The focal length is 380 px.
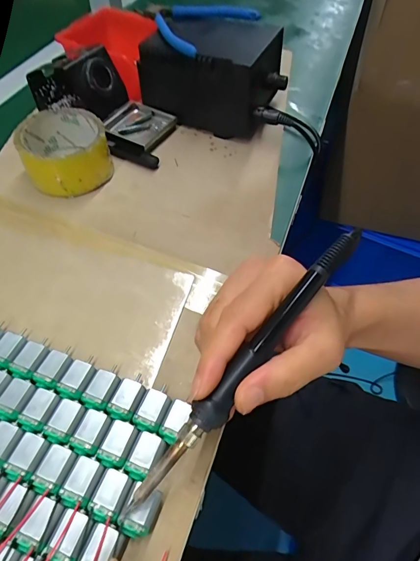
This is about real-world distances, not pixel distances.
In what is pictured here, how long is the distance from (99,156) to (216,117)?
143mm

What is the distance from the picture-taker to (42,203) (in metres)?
0.378

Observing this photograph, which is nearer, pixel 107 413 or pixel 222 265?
pixel 107 413

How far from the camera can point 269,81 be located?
0.427 m

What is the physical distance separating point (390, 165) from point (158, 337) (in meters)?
0.883

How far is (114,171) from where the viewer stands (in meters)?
0.411

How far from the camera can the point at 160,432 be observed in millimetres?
249

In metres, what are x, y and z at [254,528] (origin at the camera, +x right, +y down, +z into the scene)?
(0.058, 0.318, 0.490)

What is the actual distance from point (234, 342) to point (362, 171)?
94.1 centimetres

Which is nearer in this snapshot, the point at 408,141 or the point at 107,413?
the point at 107,413

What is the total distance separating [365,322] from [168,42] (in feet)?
1.132

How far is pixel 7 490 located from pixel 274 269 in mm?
205

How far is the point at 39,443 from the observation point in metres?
0.240

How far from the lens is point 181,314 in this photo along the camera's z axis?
0.311 metres

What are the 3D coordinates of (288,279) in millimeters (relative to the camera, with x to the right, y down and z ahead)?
(48, -1, 236)

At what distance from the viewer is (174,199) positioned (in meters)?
0.390

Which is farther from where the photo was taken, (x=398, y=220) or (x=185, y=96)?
(x=398, y=220)

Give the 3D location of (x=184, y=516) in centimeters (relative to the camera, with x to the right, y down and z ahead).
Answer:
(-1.5, 14.4, 23.4)

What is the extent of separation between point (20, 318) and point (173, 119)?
0.282m

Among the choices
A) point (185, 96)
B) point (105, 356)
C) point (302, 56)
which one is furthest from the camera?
point (302, 56)

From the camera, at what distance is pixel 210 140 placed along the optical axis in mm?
449

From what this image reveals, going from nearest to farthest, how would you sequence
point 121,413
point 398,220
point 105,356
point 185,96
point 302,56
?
1. point 121,413
2. point 105,356
3. point 185,96
4. point 302,56
5. point 398,220

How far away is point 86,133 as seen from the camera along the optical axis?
0.410 meters
